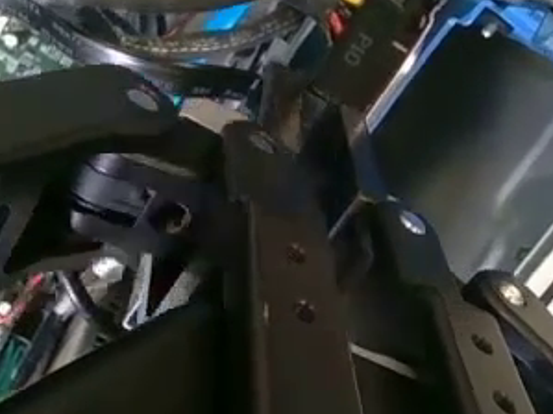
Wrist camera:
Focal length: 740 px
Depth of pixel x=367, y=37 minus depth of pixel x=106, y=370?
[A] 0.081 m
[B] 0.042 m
A
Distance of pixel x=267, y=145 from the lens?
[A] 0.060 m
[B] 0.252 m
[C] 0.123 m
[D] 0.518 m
C
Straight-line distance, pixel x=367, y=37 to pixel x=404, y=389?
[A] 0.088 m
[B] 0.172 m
A
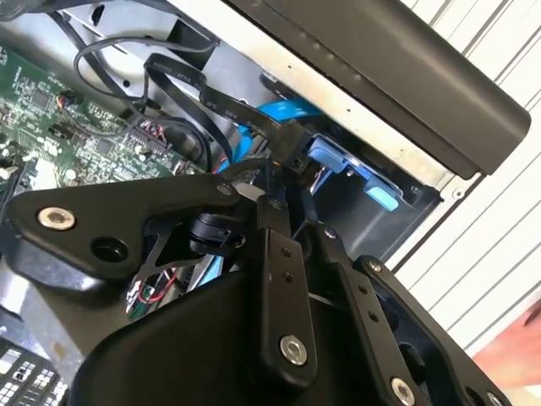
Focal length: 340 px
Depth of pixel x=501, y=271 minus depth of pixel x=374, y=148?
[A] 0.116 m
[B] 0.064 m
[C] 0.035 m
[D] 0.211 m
D
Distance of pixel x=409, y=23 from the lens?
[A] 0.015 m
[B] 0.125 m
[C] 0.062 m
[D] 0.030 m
B
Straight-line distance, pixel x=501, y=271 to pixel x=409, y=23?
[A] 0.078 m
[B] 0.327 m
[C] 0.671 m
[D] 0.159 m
B
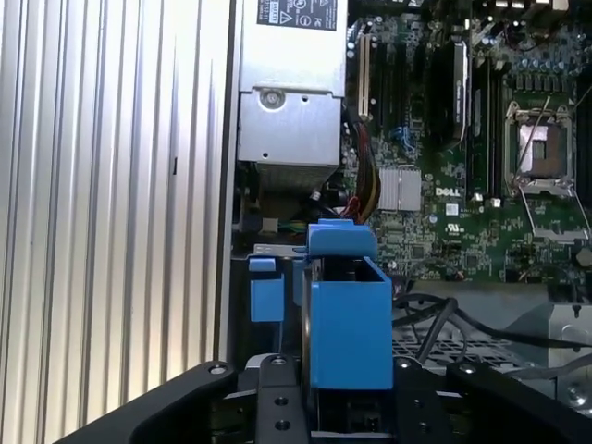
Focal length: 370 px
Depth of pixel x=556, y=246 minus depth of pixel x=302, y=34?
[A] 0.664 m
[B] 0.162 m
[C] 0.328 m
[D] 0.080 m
B
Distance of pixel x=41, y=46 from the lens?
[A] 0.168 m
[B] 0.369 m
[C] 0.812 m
B
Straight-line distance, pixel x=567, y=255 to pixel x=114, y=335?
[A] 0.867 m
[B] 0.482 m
B
